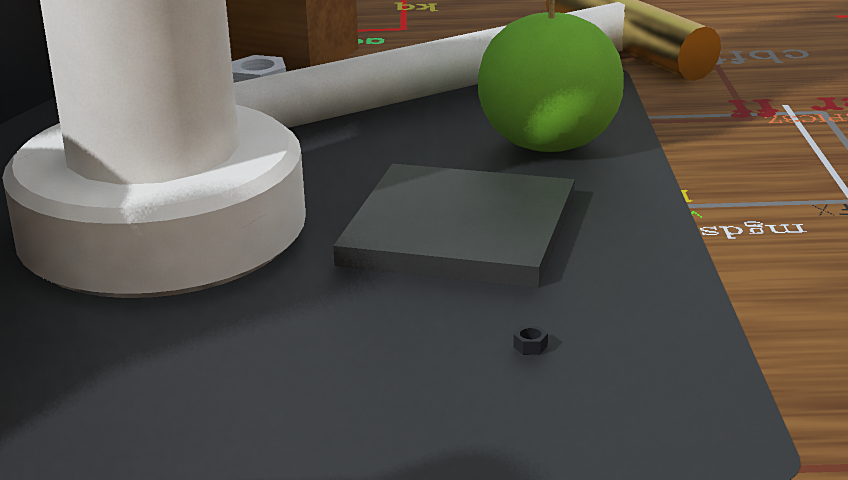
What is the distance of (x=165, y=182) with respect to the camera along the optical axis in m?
0.463

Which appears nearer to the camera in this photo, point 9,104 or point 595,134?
point 595,134

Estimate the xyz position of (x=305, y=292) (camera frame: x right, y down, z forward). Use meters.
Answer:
(-0.041, 0.018, 0.461)

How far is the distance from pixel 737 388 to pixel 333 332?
0.131 m

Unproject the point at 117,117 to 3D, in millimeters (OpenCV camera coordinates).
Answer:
(-105, -42, 451)

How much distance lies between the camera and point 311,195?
53.3 cm

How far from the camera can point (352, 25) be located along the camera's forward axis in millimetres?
685

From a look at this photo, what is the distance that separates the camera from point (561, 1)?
2.304 feet

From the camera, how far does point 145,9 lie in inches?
17.13

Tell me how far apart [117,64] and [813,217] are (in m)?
0.264

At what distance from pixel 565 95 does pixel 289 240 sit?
0.130 meters

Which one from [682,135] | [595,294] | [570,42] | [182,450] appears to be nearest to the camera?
[182,450]

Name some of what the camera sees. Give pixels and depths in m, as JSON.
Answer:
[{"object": "tile", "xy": [458, 225], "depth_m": 0.487}]

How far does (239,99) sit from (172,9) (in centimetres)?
13.2

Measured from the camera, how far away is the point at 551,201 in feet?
1.651

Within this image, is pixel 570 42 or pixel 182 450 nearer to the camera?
pixel 182 450

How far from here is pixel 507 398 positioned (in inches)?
15.73

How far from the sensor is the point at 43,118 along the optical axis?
2.025 ft
